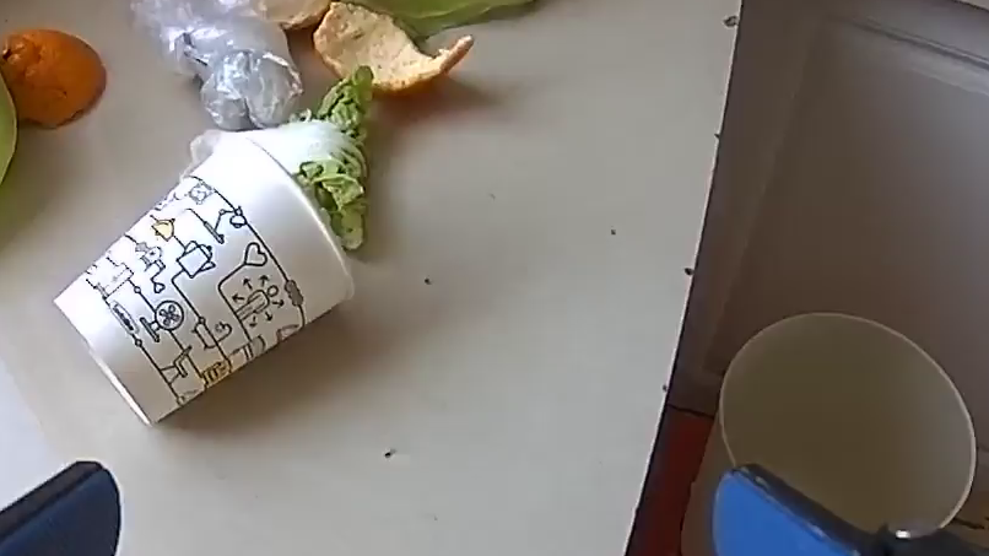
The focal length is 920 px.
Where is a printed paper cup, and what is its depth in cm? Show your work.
Pixel: (210, 279)
Edges: (97, 362), (309, 199)
Size in pixels = √((309 - 97)² + (362 - 199)²) = 267 px
Real size ≈ 8.4 cm
Distance = focal length · real size / size in pixels = 920 · 8.4 / 267 = 28.9 cm
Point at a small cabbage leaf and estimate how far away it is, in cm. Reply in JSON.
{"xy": [345, 168], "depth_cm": 36.6}
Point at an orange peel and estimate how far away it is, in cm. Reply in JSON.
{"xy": [50, 76], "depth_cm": 41.5}
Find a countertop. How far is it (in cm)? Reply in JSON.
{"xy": [431, 475], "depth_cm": 29.4}
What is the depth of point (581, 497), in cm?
28.6
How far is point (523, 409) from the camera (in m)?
0.310
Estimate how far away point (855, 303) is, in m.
0.930
